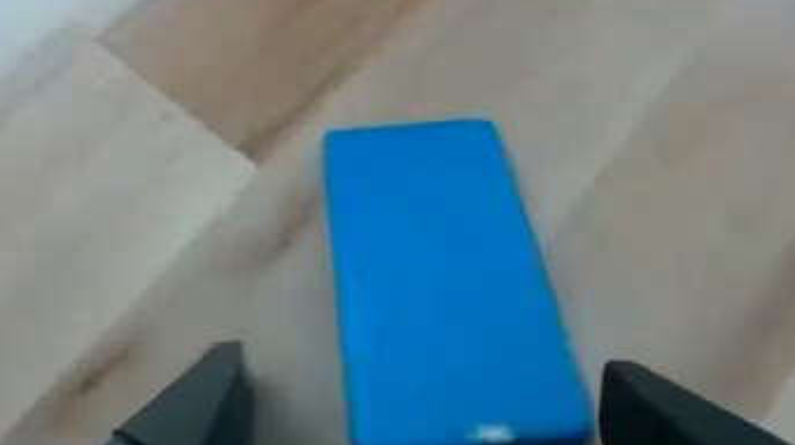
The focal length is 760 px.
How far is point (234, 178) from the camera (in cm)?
12.2
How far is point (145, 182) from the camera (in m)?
0.121
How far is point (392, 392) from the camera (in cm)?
9.2
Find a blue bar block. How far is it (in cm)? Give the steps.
Location: (467, 399)
Endpoints: (341, 337), (556, 311)
Size in pixels = sqrt((556 - 341)^2 + (337 - 311)^2) = 217 px
Physical size: about 2.8 cm
Depth = focal length * physical size / size in pixels = 760 * 2.8 / 217 = 9.8 cm
